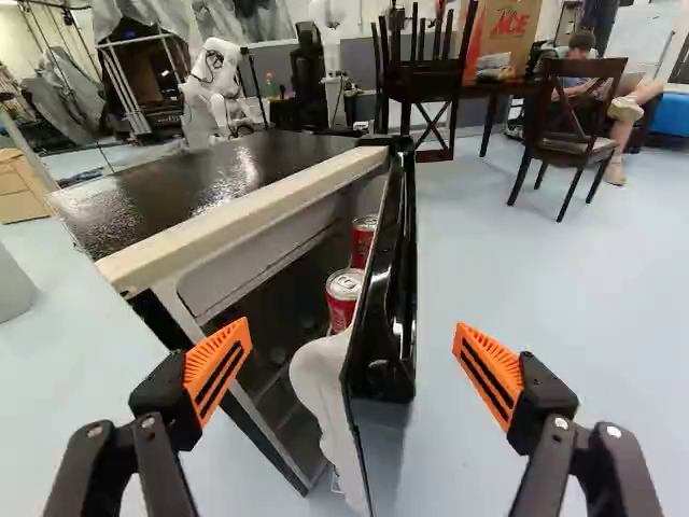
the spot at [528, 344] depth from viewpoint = 102.2 centimetres
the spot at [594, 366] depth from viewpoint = 93.0 centimetres
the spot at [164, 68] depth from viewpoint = 379.8 centimetres
